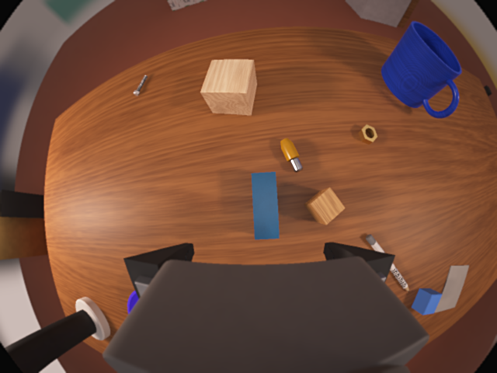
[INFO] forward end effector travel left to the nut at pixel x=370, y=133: 8 centimeters
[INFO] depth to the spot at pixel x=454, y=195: 15 centimeters
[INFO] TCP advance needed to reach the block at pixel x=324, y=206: 4 centimeters
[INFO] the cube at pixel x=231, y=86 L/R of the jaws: left
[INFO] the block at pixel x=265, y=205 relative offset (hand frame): 1 centimeter right, 2 centimeters up, 5 centimeters forward
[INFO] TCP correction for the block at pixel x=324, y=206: 6 centimeters right, 2 centimeters up
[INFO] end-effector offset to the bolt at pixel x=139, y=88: 18 centimeters left, 17 centimeters up, 14 centimeters forward
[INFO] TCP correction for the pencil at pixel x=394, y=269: 16 centimeters right, 6 centimeters down
